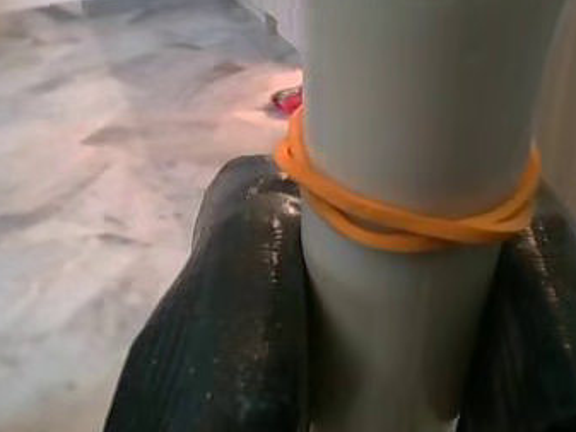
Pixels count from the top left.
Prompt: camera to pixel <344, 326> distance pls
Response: The range from the camera to pixel <344, 326> is 71 mm.

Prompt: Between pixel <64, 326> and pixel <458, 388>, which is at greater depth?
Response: Looking at pixel <64, 326> and pixel <458, 388>, the one further back is pixel <64, 326>.

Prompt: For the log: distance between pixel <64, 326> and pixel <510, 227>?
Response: The distance from pixel <64, 326> to pixel <510, 227> is 1274 mm.

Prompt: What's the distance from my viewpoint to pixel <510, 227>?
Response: By my estimate, pixel <510, 227> is 62 mm from the camera.

